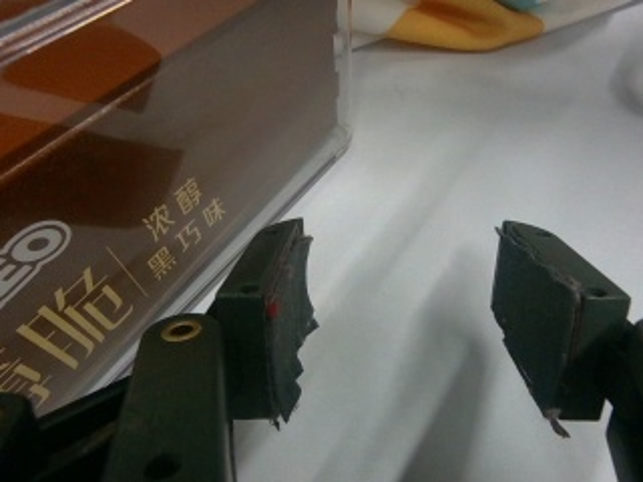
line length the spot at pixel [475, 143] to the spot at pixel [101, 43] (inches)	4.7
measured depth of the spot at pixel [475, 143] (inches)	6.0
the spot at pixel [485, 440] farther than the spot at pixel [615, 310] by (inches)	1.5
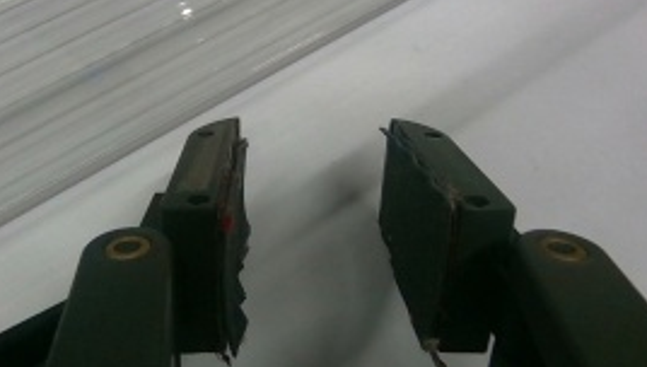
line length the spot at pixel [539, 102] to the spot at pixel [435, 35] (inches)	1.2
measured depth of the spot at pixel [636, 235] (inches)	4.7
the spot at pixel [435, 35] farther than the spot at pixel [25, 307] by (inches)	1.5
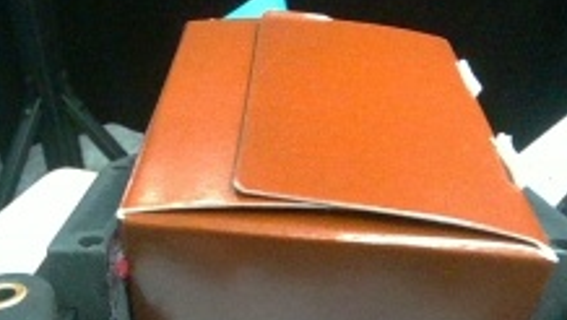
line length the spot at pixel [32, 173] to the spot at pixel [284, 24] (inches)	68.4
measured depth of the spot at pixel [284, 24] (inches)	5.3
the spot at pixel [35, 3] farther than the spot at pixel [303, 178] by (inches)	49.4
